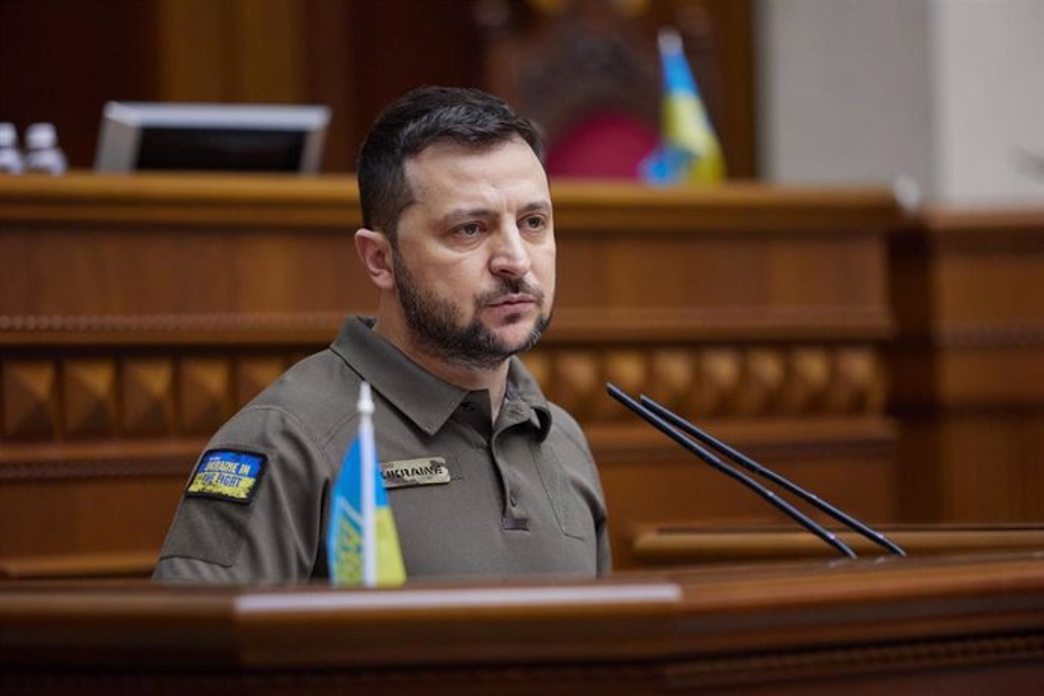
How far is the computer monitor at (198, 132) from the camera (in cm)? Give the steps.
Edge pixels: (99, 135), (325, 138)
Real span across the view ≈ 23.5 cm
Apparent span = sqrt((325 - 99)^2 + (138 - 135)^2) = 226 px
Focal length ≈ 5760 px
Depth = focal length * real span / apparent span = 5760 * 23.5 / 226 = 598.9 cm
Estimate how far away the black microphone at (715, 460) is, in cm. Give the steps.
Edge pixels: (605, 387), (855, 554)
Real span across the view ≈ 25.1 cm
Apparent span = sqrt((855 - 605)^2 + (554 - 387)^2) = 301 px
Depth = focal length * real span / apparent span = 5760 * 25.1 / 301 = 480.3 cm
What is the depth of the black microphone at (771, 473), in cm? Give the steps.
Edge pixels: (639, 399), (905, 554)
Real span across the view ≈ 25.7 cm
Apparent span = sqrt((905 - 639)^2 + (554 - 399)^2) = 308 px
Depth = focal length * real span / apparent span = 5760 * 25.7 / 308 = 480.6 cm
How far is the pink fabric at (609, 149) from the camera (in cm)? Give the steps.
Edge pixels: (555, 144), (655, 146)
Real span across the view ≈ 14.6 cm
Apparent span = sqrt((655 - 555)^2 + (146 - 144)^2) = 100 px
Depth = focal length * real span / apparent span = 5760 * 14.6 / 100 = 841.0 cm
